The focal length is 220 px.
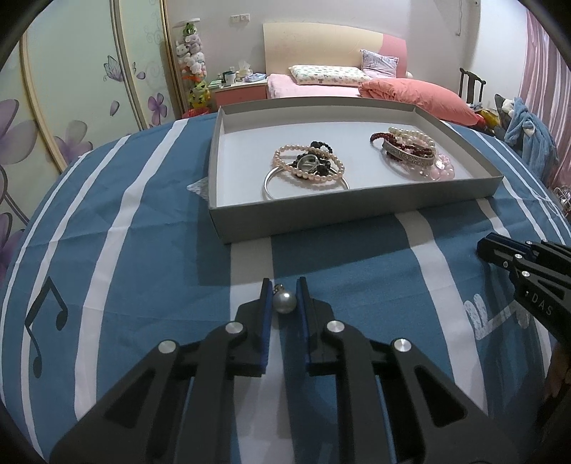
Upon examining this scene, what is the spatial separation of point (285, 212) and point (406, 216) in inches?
4.09

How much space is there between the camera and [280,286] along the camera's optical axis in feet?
0.409

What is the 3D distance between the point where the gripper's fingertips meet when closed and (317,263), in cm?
2.7

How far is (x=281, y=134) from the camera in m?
0.252

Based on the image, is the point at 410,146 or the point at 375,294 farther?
the point at 410,146

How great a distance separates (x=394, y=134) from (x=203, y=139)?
252mm

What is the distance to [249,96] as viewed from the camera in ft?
5.165

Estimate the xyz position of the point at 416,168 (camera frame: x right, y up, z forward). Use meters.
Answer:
(0.141, 0.069, 0.199)

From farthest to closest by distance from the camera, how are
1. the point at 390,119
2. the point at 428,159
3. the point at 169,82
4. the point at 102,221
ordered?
the point at 169,82 → the point at 390,119 → the point at 428,159 → the point at 102,221

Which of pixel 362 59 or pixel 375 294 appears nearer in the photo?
pixel 375 294

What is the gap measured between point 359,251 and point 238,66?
2178mm

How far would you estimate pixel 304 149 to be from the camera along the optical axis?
0.212m

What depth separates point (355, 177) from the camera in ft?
0.639

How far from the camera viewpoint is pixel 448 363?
0.293 ft

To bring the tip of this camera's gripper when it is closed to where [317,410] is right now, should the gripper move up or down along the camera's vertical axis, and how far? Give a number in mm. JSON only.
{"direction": "down", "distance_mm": 56}

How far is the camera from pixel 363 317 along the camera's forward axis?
11.6cm

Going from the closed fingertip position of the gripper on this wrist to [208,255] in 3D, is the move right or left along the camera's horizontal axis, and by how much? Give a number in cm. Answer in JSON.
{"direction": "left", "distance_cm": 5.3}

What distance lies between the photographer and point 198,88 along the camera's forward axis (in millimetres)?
1523

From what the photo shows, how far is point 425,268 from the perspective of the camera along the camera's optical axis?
134 millimetres

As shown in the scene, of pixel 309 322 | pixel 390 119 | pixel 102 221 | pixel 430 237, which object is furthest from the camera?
pixel 390 119

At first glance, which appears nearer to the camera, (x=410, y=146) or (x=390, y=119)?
(x=410, y=146)

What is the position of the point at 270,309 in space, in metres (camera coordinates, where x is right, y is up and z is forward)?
(-0.007, -0.036, 0.099)

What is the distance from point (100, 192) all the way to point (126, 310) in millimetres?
188

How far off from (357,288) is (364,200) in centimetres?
5.9

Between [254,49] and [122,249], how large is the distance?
2160mm

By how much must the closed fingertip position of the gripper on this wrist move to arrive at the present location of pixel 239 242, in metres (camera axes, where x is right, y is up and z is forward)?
(-0.031, 0.028, 0.019)

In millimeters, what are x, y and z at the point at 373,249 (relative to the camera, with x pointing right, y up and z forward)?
(62, -12, 145)
